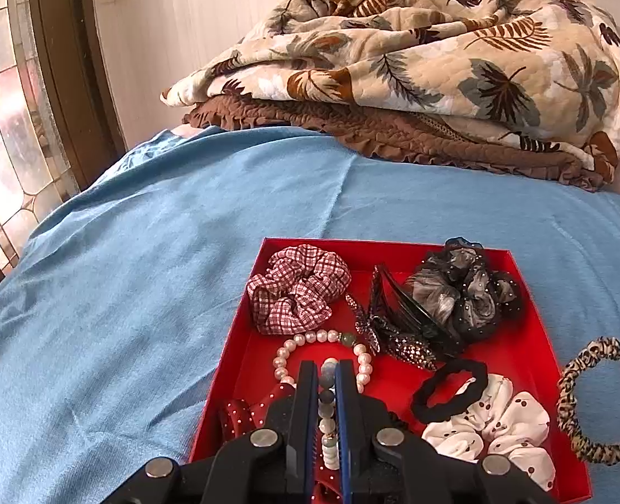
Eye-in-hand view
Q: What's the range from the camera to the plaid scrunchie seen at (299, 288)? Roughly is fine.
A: 10 inches
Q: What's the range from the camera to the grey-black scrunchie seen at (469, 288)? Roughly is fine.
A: 9 inches
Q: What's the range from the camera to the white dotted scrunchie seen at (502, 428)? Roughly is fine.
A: 6 inches
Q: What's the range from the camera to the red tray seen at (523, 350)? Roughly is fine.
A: 9 inches
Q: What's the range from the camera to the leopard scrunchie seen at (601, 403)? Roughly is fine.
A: 7 inches
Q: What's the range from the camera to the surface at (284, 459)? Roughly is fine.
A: 3 inches
